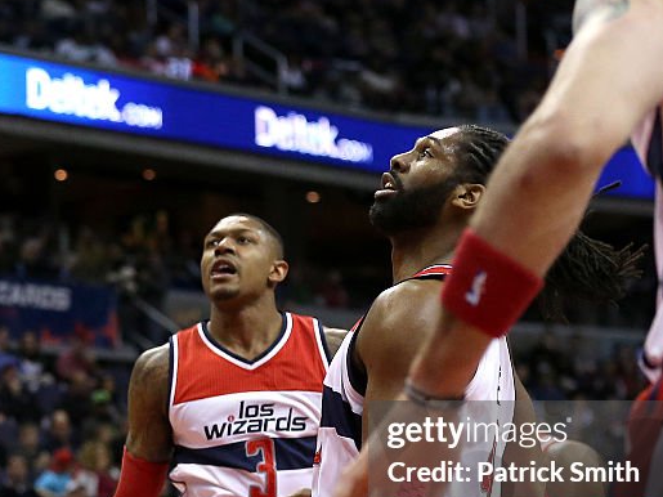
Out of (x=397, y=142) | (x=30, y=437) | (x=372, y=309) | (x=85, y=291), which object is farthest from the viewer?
(x=397, y=142)

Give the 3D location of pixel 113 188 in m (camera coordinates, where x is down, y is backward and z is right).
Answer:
(-1.02, -27.64, -3.68)

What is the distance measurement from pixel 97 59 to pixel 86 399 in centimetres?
598

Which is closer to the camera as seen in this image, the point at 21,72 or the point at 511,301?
the point at 511,301

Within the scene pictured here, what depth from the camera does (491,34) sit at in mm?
29209

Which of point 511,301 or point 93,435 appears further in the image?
point 93,435

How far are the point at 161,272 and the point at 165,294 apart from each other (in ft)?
1.47

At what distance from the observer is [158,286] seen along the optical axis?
22584mm

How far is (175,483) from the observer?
6.15 meters

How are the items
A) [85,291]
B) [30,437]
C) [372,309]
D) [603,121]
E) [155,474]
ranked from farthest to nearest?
[85,291] > [30,437] > [155,474] > [372,309] > [603,121]

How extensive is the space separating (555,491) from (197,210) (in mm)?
22822

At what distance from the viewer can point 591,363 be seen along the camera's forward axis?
2591cm

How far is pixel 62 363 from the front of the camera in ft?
64.2

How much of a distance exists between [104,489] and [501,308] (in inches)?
559

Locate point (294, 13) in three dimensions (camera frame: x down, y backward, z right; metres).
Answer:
(-3.84, -26.94, -0.62)

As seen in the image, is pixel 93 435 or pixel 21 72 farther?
pixel 21 72

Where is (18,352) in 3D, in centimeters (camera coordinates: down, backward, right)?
(124, -1951, -376)

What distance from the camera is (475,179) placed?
14.4ft

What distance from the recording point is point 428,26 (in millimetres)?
28772

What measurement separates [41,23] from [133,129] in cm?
199

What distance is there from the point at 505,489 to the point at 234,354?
164 centimetres

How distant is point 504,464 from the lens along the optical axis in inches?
184

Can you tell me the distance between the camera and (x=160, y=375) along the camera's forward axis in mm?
6144
